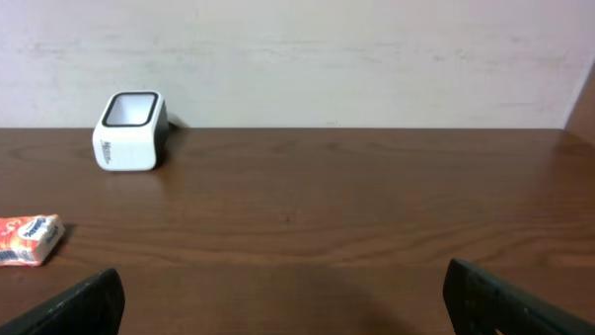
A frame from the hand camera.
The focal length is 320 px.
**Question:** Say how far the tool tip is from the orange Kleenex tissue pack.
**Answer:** 33.3 centimeters

